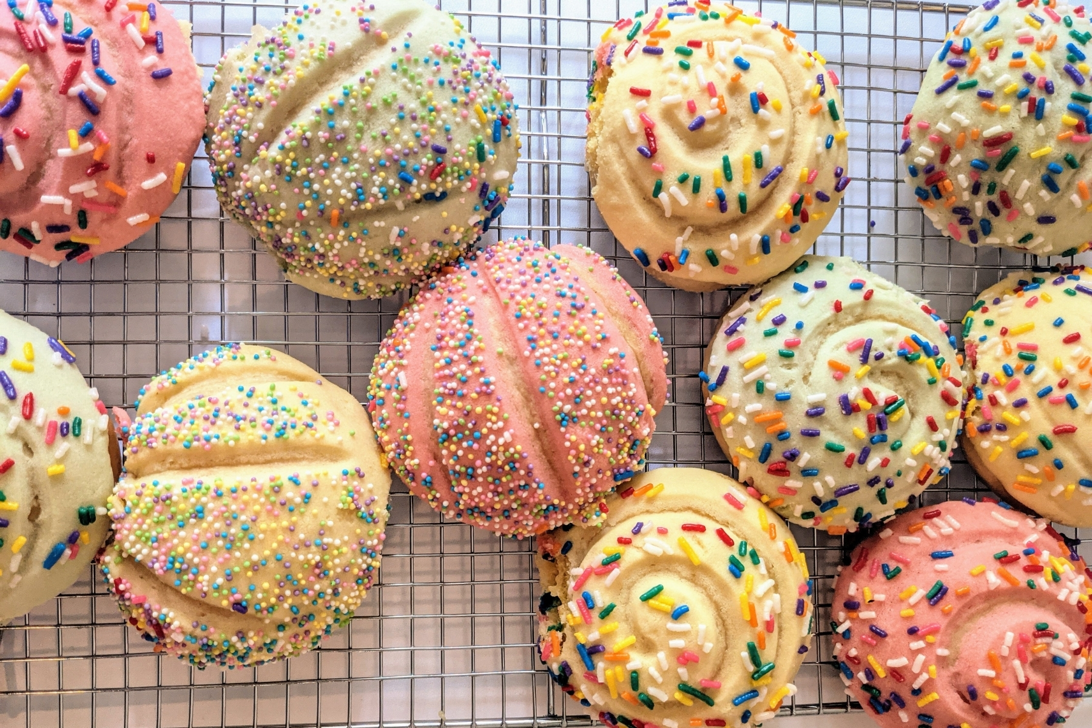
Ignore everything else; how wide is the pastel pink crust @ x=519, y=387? 9.7 centimeters
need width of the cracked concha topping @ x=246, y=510 10.1 centimeters
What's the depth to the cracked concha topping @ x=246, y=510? 28.8 centimeters
